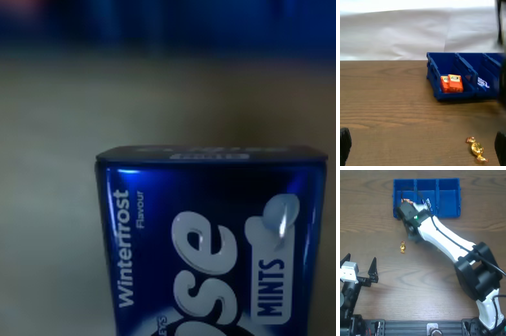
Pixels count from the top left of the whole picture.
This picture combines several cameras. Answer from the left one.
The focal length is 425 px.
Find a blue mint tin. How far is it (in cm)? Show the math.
Pixel: (215, 286)
Edge pixels: (113, 293), (310, 293)
Apparent size = 310 - 113 = 197 px
Physical size ~ 3.2 cm
Distance from the camera = focal length * physical size / apparent size = 425 * 3.2 / 197 = 6.9 cm
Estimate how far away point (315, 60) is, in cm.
16.4
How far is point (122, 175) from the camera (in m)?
0.07
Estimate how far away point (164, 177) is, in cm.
6.5
